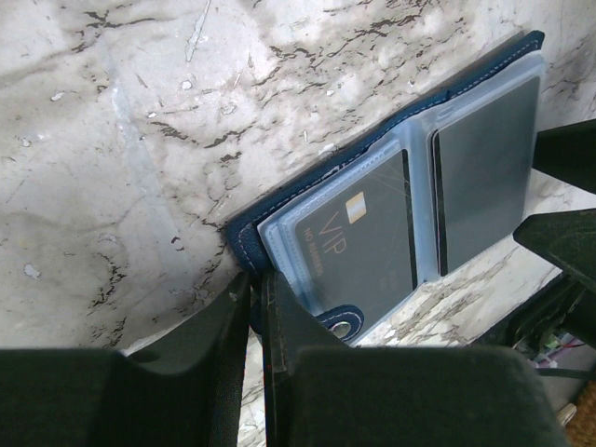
[request] Which lies at the greater depth: the spot at (x=405, y=386) or the spot at (x=195, y=237)? Reply in plain English.
[reply] The spot at (x=195, y=237) is farther.
[request] Distance from the spot at (x=405, y=386) to the spot at (x=24, y=124)? Report lengths in m. Round it. Reply in plain English.
[reply] Around 0.10 m.
[request] farther from camera: the spot at (x=24, y=124) than the spot at (x=530, y=237)? Reply YES or NO.
[reply] NO.
[request] how far away is the spot at (x=195, y=237) from the spot at (x=101, y=222)
Report lengths in m. Round it. Reply in plain English.
[reply] I get 0.03 m.
[request] What's the z-distance of the spot at (x=576, y=418) from the camera? Report lengths in m. Round it. Reply in plain English.
[reply] Somewhere near 0.75 m.
